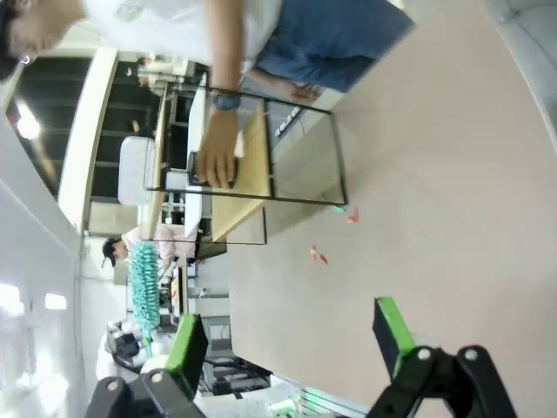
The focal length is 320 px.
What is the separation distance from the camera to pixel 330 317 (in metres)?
0.61

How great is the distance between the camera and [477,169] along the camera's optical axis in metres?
0.34

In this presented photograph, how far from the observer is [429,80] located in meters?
0.40

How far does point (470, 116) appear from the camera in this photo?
34.0cm

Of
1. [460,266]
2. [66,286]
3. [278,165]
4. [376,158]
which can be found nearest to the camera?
[460,266]

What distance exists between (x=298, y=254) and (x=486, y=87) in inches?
21.46

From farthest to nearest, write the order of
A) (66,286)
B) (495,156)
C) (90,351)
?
(90,351), (66,286), (495,156)

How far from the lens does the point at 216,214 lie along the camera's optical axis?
836 mm

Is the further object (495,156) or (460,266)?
(460,266)

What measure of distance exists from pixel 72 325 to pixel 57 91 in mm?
4683

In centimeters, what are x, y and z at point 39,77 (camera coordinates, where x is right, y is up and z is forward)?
(-512.7, 294.5, 479.1)

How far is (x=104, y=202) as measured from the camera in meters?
5.68

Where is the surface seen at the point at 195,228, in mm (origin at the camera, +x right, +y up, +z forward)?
(-593, -92, 2161)

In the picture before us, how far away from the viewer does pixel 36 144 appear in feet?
15.28

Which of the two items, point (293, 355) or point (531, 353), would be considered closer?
point (531, 353)

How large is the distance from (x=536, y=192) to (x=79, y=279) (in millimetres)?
6246

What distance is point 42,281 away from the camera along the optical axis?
310.5cm

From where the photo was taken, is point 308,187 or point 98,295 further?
point 98,295

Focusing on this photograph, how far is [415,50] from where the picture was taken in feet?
1.38

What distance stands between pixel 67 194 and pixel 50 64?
3124 millimetres

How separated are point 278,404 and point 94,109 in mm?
6596

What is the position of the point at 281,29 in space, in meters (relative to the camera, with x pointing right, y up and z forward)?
(0.006, 0.465, 0.686)

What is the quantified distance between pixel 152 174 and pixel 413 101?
42.8cm
